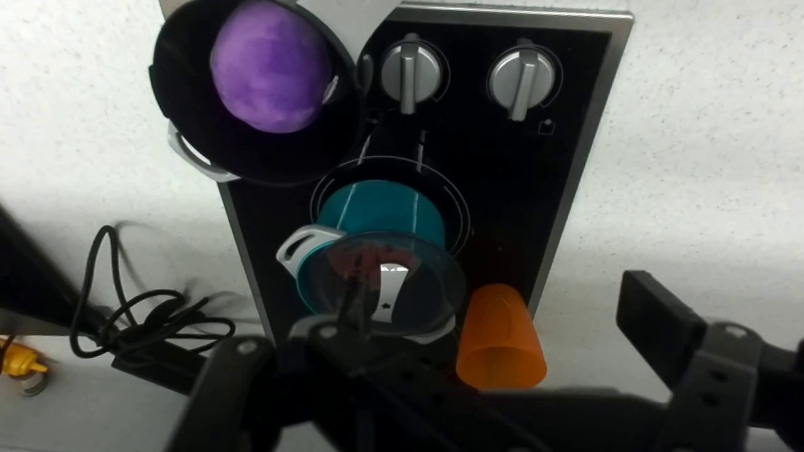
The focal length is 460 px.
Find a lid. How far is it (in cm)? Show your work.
Position in the image: (411, 275)
Edge pixels: (297, 280), (464, 285)
Span in the image = √((464 - 297)² + (285 - 280)²) = 167 px
True span ≈ 12.7 cm
Depth = focal length × true span / span in the image = 460 × 12.7 / 167 = 35.0 cm
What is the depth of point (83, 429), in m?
0.646
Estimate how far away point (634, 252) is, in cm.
41.2
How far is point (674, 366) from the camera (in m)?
0.129
